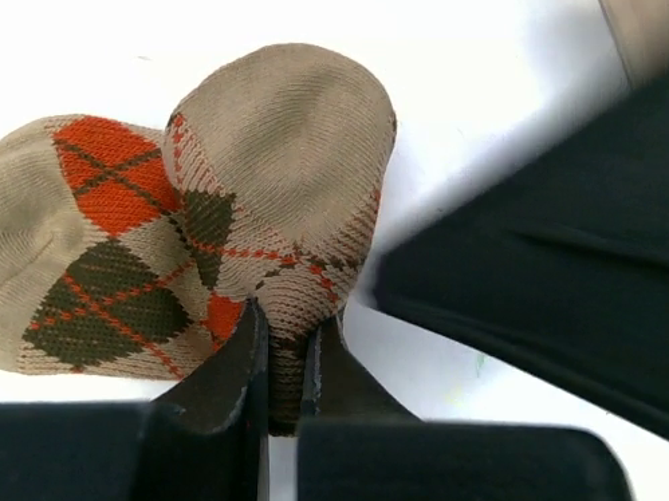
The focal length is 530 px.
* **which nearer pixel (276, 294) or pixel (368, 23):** Pixel (276, 294).
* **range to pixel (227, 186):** 12.9 cm.
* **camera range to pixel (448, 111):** 21.2 cm.
